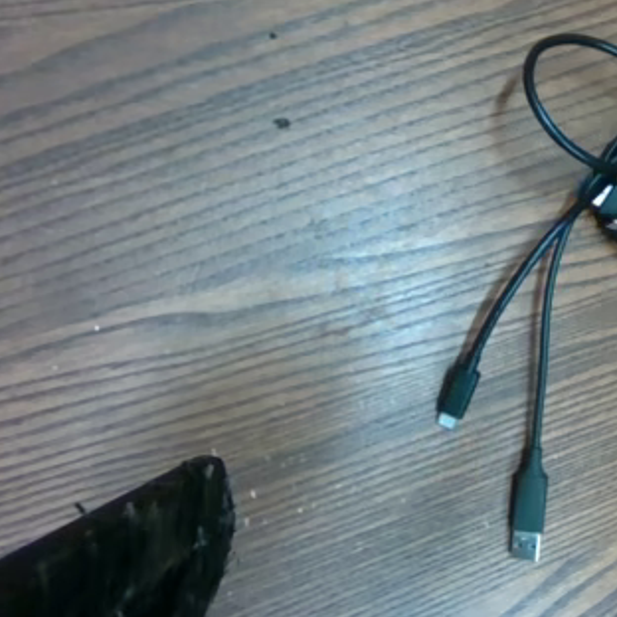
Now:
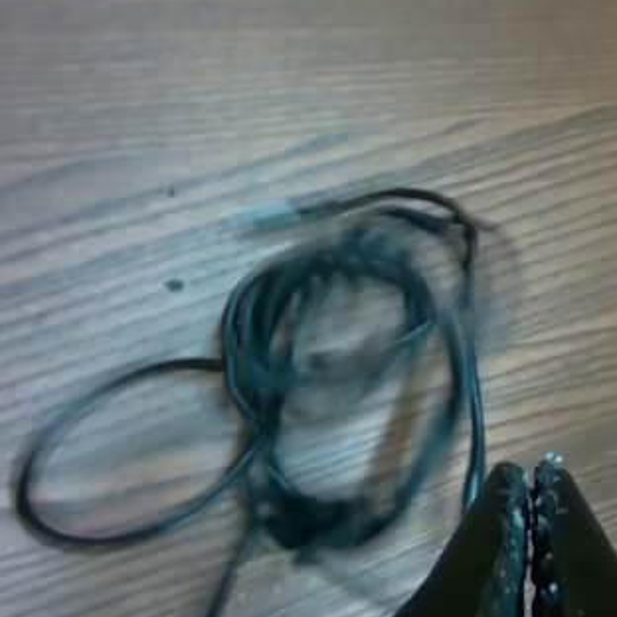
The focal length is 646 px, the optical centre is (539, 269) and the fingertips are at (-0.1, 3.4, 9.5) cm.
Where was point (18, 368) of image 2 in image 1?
[156, 196]
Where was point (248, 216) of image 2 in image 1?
[344, 58]
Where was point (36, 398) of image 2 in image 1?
[173, 223]
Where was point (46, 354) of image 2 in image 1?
[177, 184]
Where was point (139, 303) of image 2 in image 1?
[252, 139]
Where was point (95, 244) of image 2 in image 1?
[209, 84]
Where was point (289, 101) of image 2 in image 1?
out of view
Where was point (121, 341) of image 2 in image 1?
[240, 173]
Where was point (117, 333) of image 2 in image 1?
[236, 166]
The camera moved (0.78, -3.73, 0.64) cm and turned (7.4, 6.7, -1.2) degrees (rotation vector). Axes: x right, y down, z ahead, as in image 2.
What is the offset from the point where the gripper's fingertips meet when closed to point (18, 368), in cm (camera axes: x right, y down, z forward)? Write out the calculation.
In image 1: (156, 196)
Lens distortion: small
With the camera's turn undone = (156, 196) rotated by (-7.4, -6.7, 1.2) degrees = (50, 268)
Parallax in y = 268 - 368 = -100 px
Pixels from centre = 268 - 269 = -1 px
Depth = (focal length * move down - pixels from centre * move ahead) / parallax = (646 * (-3.73) - (-1) * 0.64) / (-100) = (-2409.58 - (-0.64)) / (-100) = -2408.94 / (-100) = 24.1 cm
Right of the camera ~ -19.7 cm
Down from the camera ~ 3.8 cm
Offset = (right, down, depth) - fingertips = (-19.7, 3.8, 24.1) - (-0.1, 3.4, 9.5) = (-19.6, 0.4, 14.6) cm
Is that point where the fingertips would close? no
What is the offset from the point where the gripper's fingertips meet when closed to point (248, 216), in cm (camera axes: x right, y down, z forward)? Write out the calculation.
In image 1: (344, 58)
Lens distortion: small
With the camera's turn undone = (344, 58) rotated by (-7.4, -6.7, 1.2) degrees = (270, 135)
Parallax in y = 135 - 216 = -81 px
Pixels from centre = 135 - 269 = -134 px
Depth = (focal length * move down - pixels from centre * move ahead) / parallax = (646 * (-3.73) - (-134) * 0.64) / (-81) = (-2409.58 - (-85.76)) / (-81) = -2323.82 / (-81) = 28.7 cm
Right of the camera = (x - centre x) * depth / focal length = (248 - 539) * 28.7 / 646 = -12.9 cm
Down from the camera = (y - centre y) * depth / focal length = (216 - 269) * 28.7 / 646 = -2.4 cm
Offset = (right, down, depth) - fingertips = (-12.9, -2.4, 28.7) - (-0.1, 3.4, 9.5) = (-12.8, -5.8, 19.2) cm
Is that point where the fingertips would close? no
